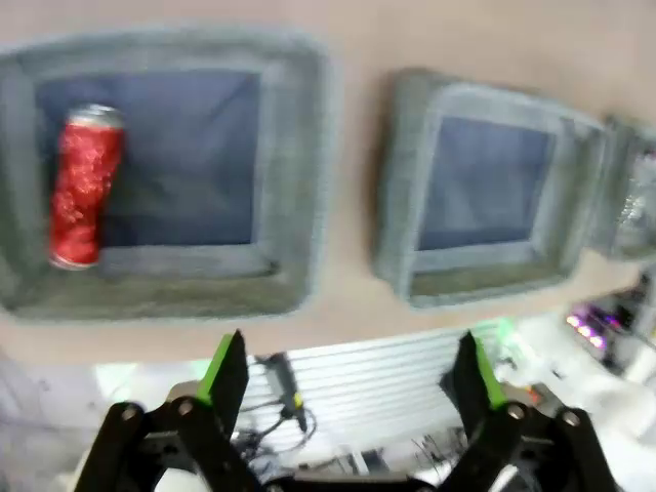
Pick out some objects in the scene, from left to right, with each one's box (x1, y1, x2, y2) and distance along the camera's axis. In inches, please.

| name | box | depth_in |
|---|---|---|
| gray fabric bin | [0, 28, 334, 320] | 12.9 |
| red crushed soda can | [50, 105, 124, 270] | 8.7 |
| gray fabric bin | [375, 70, 605, 308] | 16.3 |
| gray fabric bin | [591, 116, 656, 262] | 15.5 |

